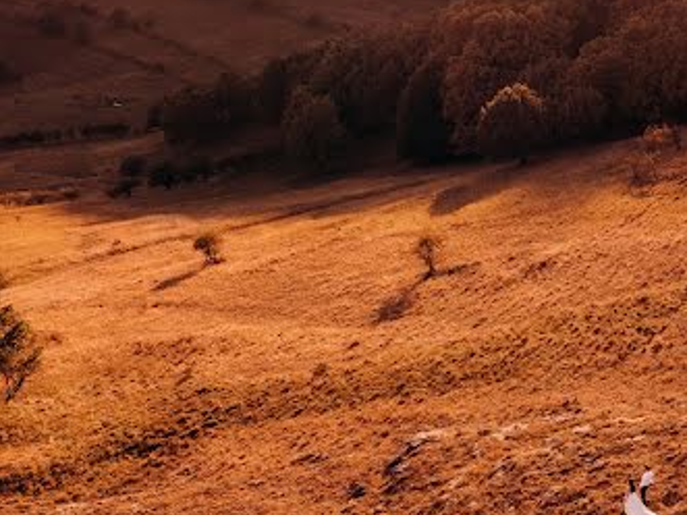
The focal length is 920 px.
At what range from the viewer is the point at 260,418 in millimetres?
44532

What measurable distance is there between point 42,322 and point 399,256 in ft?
79.3

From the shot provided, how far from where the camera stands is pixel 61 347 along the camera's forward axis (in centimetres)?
5567

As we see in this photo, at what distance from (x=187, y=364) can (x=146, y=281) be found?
19353 millimetres

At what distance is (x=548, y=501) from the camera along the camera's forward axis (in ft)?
108

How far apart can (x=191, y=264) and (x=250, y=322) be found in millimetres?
16130

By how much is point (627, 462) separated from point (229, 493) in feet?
51.0

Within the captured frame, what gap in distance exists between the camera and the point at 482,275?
57.6 metres

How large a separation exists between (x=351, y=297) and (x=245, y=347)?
28.8 ft

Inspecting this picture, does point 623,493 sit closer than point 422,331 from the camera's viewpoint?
Yes

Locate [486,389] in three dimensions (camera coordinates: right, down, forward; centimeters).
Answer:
(649, 582, 4330)

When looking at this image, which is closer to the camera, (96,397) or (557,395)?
(557,395)

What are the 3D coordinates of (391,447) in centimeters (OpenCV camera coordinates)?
(194, 765, 3953)

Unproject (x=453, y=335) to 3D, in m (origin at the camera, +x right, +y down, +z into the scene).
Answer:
(5.69, 3.87, 49.01)

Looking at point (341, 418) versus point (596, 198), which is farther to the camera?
point (596, 198)

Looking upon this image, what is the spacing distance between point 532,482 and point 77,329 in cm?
3441

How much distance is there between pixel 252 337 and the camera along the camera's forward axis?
178 feet

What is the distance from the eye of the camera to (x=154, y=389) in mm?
48753

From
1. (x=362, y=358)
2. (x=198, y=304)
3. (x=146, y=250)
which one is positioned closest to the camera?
(x=362, y=358)

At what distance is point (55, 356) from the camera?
54.3 metres

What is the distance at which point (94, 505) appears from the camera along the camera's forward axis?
1567 inches

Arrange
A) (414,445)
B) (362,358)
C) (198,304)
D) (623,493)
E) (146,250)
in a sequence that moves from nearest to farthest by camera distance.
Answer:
(623,493) → (414,445) → (362,358) → (198,304) → (146,250)

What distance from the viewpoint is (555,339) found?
4637 cm
